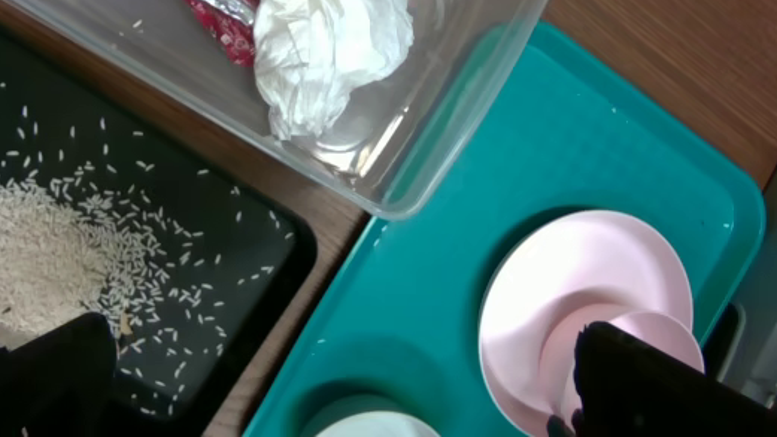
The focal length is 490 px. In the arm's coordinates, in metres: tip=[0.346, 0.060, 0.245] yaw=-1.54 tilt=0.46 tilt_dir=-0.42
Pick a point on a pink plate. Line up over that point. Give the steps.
Pink plate: pixel (595, 258)
Spot straight below the gripper: (273, 201)
Offset right in the picture ≈ 0.254 m
Offset up in the picture ≈ -0.049 m
Picture right, in the arm's axes = (cos(yaw), sin(yaw)) = (cos(-1.54), sin(-1.54)) = (0.031, -1.000)
Picture up, in the arm's axes = (-sin(yaw), cos(yaw)) = (1.000, 0.031)
Move = offset right · picture right + offset up · picture up = 0.254 · (0.031, -1.000) + (-0.049) · (1.000, 0.031) = (-0.041, -0.256) m
Target = tip + move = (0.346, 0.060) + (-0.041, -0.256) = (0.305, -0.196) m
Distance to move = √((-0.041)² + (-0.256)²) = 0.259 m
Lined up before the move (within 0.02 m)? 0.259 ≥ 0.02, so no
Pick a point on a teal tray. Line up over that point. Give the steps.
Teal tray: pixel (576, 148)
Spot straight below the gripper: (273, 201)
Offset right in the picture ≈ 0.238 m
Offset up in the picture ≈ 0.039 m
Picture right, in the arm's axes = (cos(yaw), sin(yaw)) = (cos(-1.54), sin(-1.54)) = (0.031, -1.000)
Picture up, in the arm's axes = (-sin(yaw), cos(yaw)) = (1.000, 0.031)
Move = offset right · picture right + offset up · picture up = 0.238 · (0.031, -1.000) + 0.039 · (1.000, 0.031) = (0.046, -0.237) m
Target = tip + move = (0.346, 0.060) + (0.046, -0.237) = (0.392, -0.177) m
Distance to move = √(0.046² + (-0.237)²) = 0.241 m
Lined up before the move (within 0.02 m)? 0.241 ≥ 0.02, so no
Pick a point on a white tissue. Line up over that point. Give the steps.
White tissue: pixel (334, 20)
Spot straight below the gripper: (273, 201)
Offset right in the picture ≈ 0.034 m
Offset up in the picture ≈ 0.116 m
Picture right, in the arm's axes = (cos(yaw), sin(yaw)) = (cos(-1.54), sin(-1.54)) = (0.031, -1.000)
Picture up, in the arm's axes = (-sin(yaw), cos(yaw)) = (1.000, 0.031)
Move = offset right · picture right + offset up · picture up = 0.034 · (0.031, -1.000) + 0.116 · (1.000, 0.031) = (0.117, -0.030) m
Target = tip + move = (0.346, 0.060) + (0.117, -0.030) = (0.463, 0.030) m
Distance to move = √(0.117² + (-0.030)²) = 0.121 m
Lined up before the move (within 0.02 m)? 0.121 ≥ 0.02, so no
